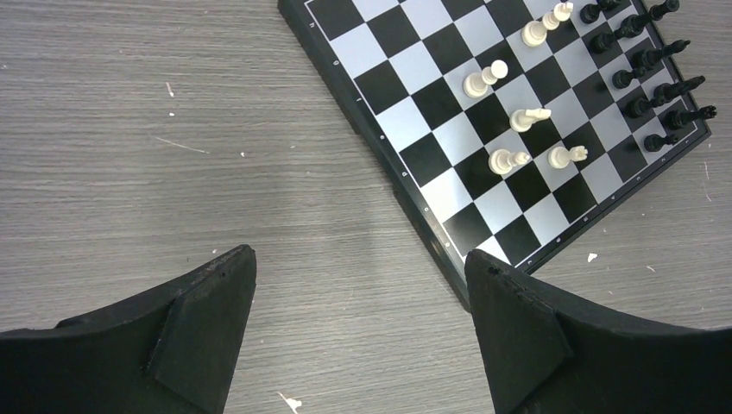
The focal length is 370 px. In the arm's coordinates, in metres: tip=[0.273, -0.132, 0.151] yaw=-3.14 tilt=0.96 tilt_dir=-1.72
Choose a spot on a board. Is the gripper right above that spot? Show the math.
Board: pixel (406, 121)
Where the gripper would land: (323, 245)
Offset right in the image: about 0.058 m
Offset up in the image: about 0.093 m
Image right, in the arm's axes = (cos(yaw), sin(yaw)) = (cos(-3.14), sin(-3.14)) = (-1.000, -0.002)
Image up, in the arm's axes = (-sin(yaw), cos(yaw)) = (0.002, -1.000)
Move = offset right * image right + offset up * image up = 0.058 * (-1.000, -0.002) + 0.093 * (0.002, -1.000) = (-0.058, -0.093) m
Goal = tip + move = (0.273, -0.132) + (-0.058, -0.093) = (0.215, -0.225) m
Length of the move = sqrt((-0.058)^2 + (-0.093)^2) = 0.110 m
Lined up (within 0.02 m)? 0.110 >= 0.02, so no
